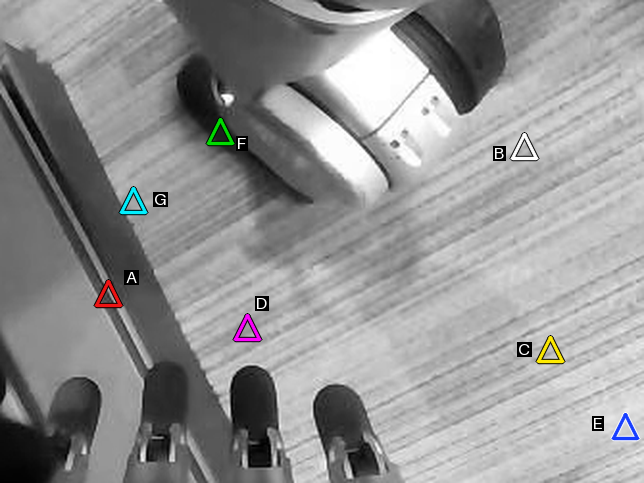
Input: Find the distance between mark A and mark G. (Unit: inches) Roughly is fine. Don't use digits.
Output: six inches
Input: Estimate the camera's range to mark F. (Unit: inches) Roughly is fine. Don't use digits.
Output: twenty-two inches
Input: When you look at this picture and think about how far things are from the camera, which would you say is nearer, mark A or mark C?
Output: mark A
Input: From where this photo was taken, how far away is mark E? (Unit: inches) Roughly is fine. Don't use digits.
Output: twenty-three inches
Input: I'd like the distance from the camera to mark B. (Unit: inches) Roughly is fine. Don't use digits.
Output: twenty-three inches
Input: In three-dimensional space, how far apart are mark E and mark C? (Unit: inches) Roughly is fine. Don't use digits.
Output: three inches
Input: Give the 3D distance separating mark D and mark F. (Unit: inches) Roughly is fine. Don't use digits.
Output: eight inches
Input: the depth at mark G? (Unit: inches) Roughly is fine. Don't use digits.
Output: twenty-three inches
